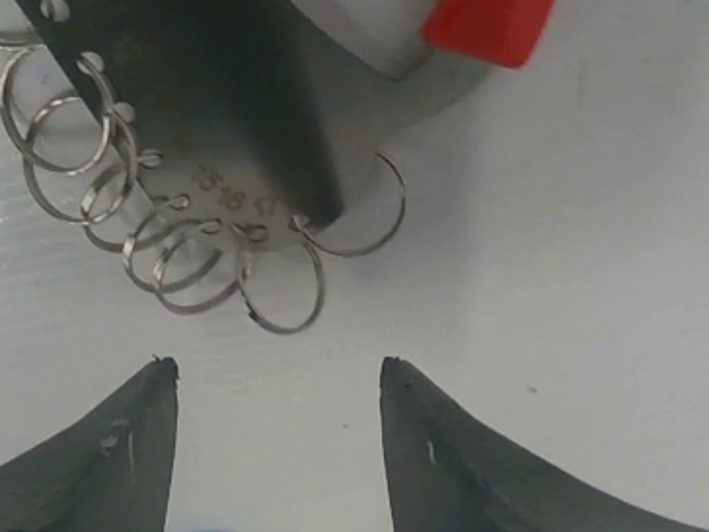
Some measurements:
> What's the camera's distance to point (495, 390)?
It's 20.0 cm away.
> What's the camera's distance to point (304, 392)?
It's 18.8 cm away.
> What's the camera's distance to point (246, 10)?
It's 12.2 cm away.
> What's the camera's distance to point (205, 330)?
It's 17.0 cm away.
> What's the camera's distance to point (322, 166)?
It's 14.5 cm away.
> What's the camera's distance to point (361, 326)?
It's 17.8 cm away.
